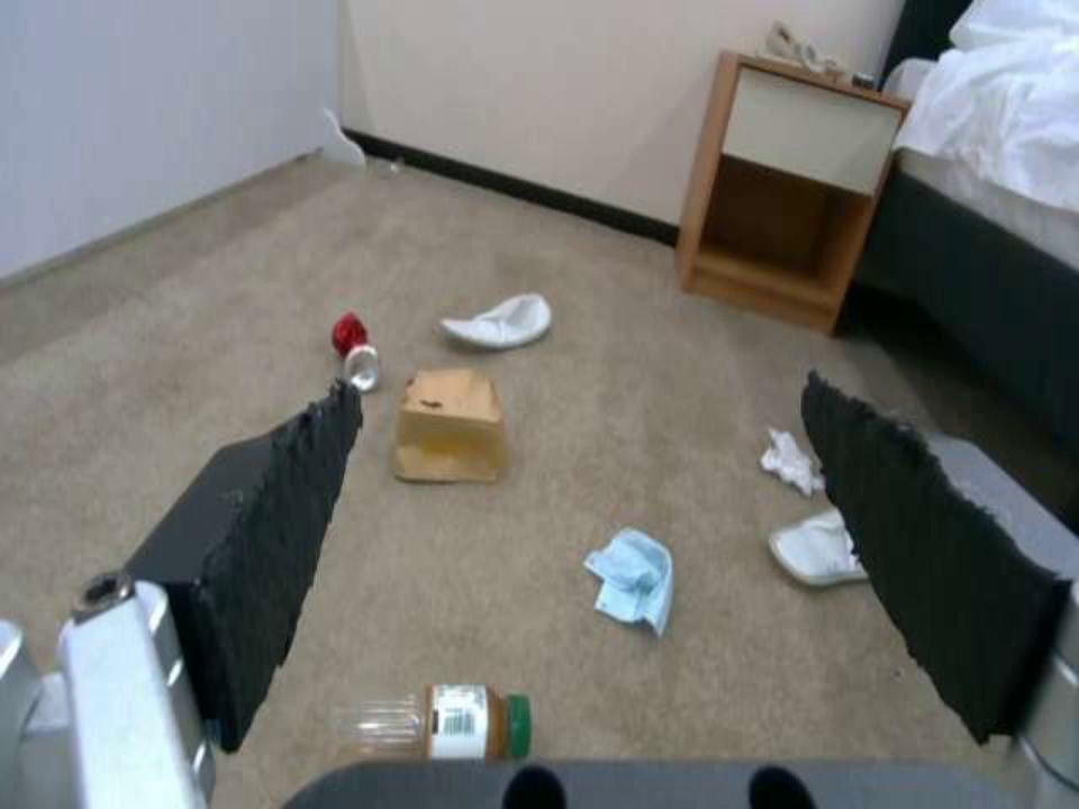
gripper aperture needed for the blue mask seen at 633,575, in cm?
Side to side, the width of the blue mask seen at 633,575 is about 11.0 centimetres.
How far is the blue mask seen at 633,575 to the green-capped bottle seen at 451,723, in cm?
Taking depth into account, the blue mask seen at 633,575 and the green-capped bottle seen at 451,723 are 28.0 centimetres apart.
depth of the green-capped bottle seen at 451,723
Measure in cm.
From the viewpoint of this photo, the green-capped bottle seen at 451,723 is 45.3 centimetres away.
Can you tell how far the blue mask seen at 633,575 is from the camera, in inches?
The distance between the lens and the blue mask seen at 633,575 is 25.9 inches.
